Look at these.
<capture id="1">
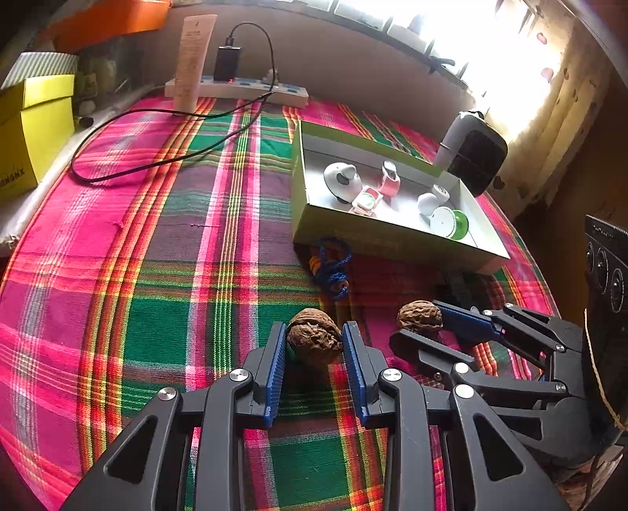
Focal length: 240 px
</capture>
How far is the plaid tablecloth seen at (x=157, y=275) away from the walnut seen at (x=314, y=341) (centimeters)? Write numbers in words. Ten centimetres.
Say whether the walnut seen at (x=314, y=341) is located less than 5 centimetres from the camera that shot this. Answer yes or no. No.
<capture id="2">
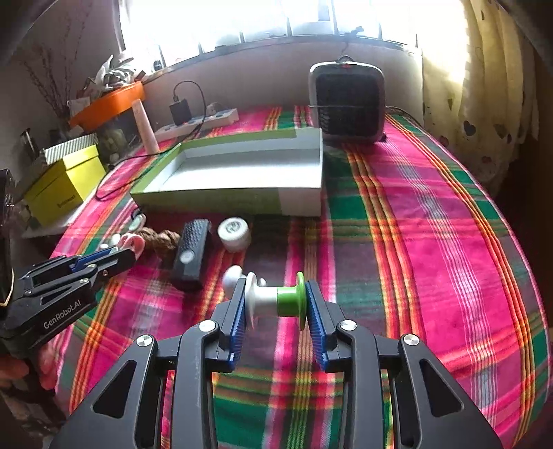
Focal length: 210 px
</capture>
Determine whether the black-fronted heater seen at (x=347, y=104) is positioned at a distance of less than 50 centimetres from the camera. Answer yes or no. Yes.
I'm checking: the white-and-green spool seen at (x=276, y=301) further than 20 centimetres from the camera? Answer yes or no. No.
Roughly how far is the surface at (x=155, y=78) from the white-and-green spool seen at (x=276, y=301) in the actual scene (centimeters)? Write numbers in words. Seventy-nine centimetres.
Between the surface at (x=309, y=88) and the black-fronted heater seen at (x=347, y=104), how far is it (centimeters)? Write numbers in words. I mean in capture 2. Six centimetres.
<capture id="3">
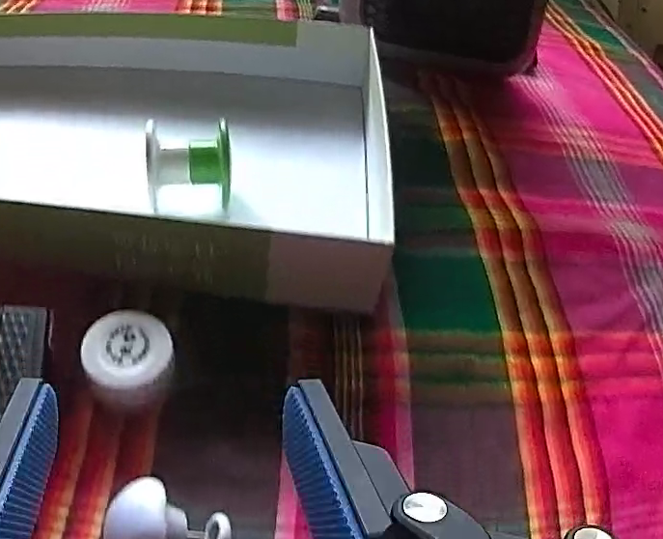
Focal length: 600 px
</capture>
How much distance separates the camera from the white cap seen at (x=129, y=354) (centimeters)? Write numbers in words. Sixteen centimetres.
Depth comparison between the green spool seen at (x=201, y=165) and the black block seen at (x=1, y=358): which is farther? The green spool.
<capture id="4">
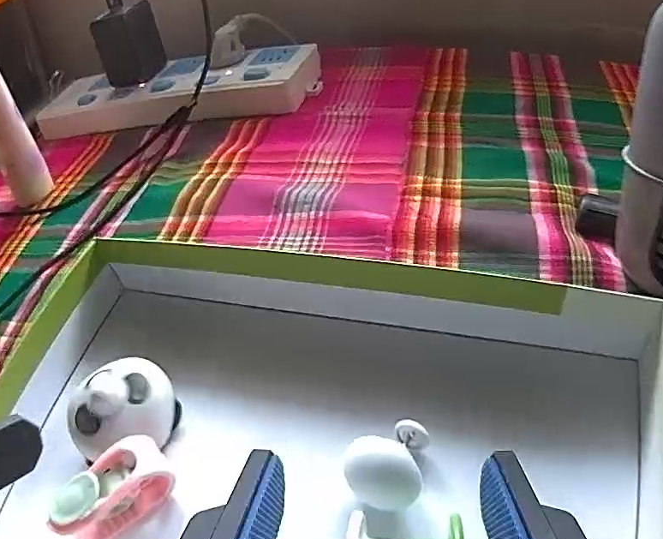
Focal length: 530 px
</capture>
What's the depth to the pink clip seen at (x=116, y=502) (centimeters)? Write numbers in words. Fifteen centimetres.
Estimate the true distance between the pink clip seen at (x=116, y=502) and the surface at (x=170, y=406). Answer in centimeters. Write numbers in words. Four centimetres.
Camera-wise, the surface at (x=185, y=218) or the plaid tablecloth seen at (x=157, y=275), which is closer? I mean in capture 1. The plaid tablecloth seen at (x=157, y=275).
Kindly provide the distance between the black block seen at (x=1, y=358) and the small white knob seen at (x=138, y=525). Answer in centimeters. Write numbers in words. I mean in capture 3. Six centimetres.
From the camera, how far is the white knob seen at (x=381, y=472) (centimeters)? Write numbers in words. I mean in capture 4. Fourteen centimetres.
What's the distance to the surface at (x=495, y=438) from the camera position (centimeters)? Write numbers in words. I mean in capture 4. Seventeen centimetres.
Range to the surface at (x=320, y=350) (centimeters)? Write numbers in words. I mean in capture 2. Seven centimetres.
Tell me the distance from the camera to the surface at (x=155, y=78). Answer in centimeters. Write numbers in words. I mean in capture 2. Forty-nine centimetres.
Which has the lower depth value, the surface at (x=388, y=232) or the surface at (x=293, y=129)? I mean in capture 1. The surface at (x=388, y=232).
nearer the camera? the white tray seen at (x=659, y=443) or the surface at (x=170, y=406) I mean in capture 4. The white tray seen at (x=659, y=443).
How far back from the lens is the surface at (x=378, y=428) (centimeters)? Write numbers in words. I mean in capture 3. Seventeen centimetres.
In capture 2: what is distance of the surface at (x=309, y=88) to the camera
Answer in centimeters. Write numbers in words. Twenty-seven centimetres.
